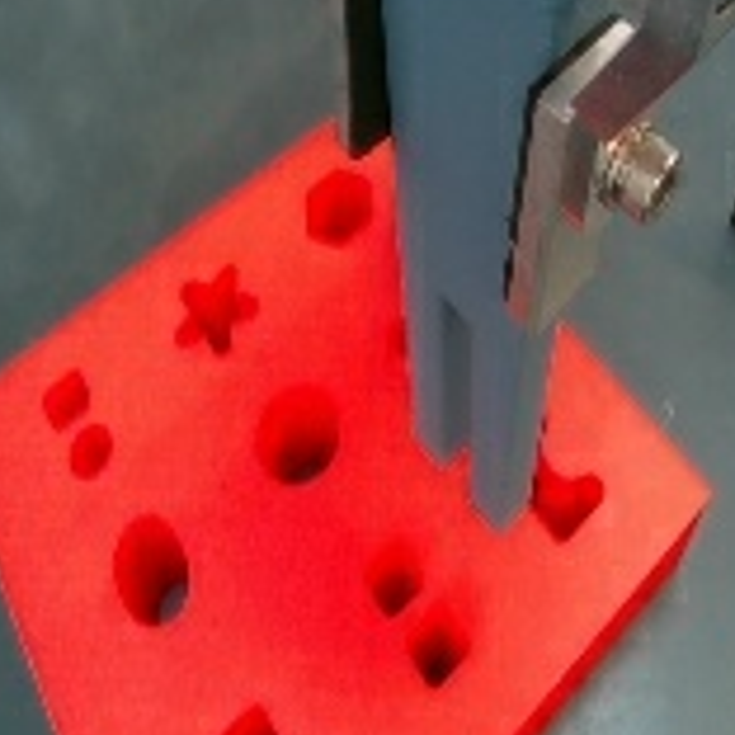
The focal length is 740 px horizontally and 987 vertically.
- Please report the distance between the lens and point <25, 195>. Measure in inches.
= 14.6
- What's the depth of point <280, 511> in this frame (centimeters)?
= 29.6
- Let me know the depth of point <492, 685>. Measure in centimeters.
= 25.8
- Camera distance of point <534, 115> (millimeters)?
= 109
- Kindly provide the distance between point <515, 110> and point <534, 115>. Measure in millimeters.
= 13
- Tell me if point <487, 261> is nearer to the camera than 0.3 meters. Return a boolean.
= true
